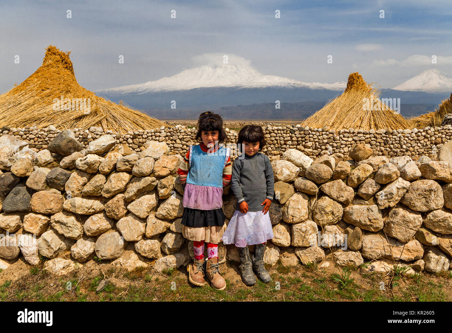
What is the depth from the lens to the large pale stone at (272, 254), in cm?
332.0
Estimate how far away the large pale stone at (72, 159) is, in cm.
356.2
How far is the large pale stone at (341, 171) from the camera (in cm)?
322.9
